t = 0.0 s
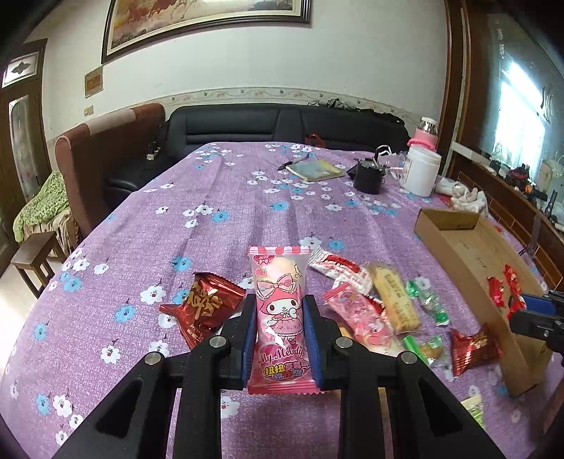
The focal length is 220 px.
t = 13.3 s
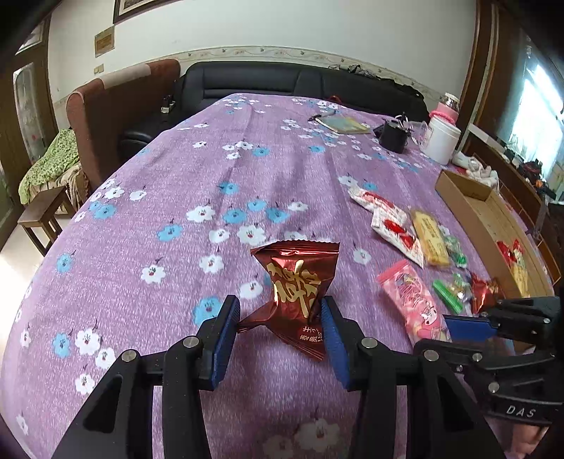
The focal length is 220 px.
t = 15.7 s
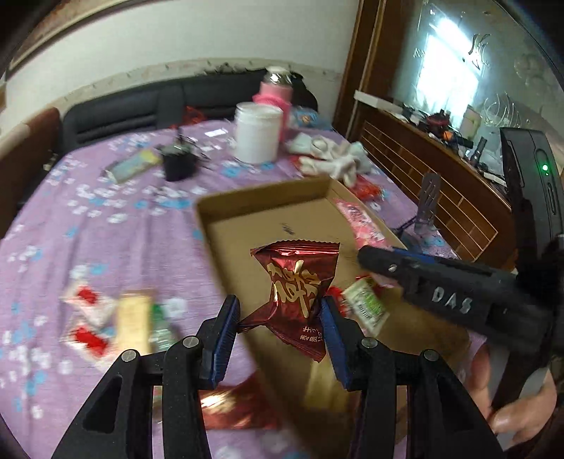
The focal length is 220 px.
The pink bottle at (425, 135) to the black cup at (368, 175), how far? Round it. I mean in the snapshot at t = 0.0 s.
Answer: 26 centimetres
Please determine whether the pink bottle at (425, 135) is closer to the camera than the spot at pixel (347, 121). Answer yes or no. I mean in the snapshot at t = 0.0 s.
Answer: Yes
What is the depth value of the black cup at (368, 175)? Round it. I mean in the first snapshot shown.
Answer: 37 centimetres
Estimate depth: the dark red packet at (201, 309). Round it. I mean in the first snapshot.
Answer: 15 centimetres
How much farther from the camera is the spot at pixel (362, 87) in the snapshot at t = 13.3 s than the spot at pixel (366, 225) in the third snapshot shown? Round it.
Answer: 93 centimetres
